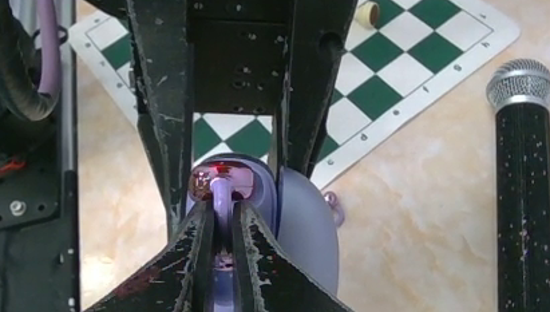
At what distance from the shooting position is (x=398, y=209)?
0.467m

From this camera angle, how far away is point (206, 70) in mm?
216

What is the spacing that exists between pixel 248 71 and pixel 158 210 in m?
0.303

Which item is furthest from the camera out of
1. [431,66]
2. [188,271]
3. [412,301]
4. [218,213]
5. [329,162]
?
[431,66]

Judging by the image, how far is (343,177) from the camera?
0.488 m

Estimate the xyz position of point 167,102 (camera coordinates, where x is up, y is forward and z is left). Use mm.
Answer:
(17, 182, 34)

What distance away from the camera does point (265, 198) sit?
0.151m

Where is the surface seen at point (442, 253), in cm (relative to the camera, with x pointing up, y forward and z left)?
(-7.3, 44.4, -12.5)

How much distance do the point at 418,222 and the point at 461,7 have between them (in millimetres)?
231

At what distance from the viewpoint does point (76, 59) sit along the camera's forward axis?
604 mm

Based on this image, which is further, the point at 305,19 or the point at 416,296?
the point at 416,296

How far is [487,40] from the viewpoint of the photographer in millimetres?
537

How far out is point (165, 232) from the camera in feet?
1.593

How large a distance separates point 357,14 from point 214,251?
1.518 ft

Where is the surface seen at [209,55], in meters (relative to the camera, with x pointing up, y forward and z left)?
(0.037, 0.212, 0.024)

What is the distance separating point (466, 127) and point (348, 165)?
104 millimetres

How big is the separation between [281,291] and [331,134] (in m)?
0.424

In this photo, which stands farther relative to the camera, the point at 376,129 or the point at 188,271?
the point at 376,129

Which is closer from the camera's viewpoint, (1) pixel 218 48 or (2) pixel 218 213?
(2) pixel 218 213

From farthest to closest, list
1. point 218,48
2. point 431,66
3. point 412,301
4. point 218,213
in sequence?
point 431,66
point 412,301
point 218,48
point 218,213

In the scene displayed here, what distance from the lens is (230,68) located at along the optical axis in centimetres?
21.7

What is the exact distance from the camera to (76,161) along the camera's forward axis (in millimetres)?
540

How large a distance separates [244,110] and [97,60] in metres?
0.408
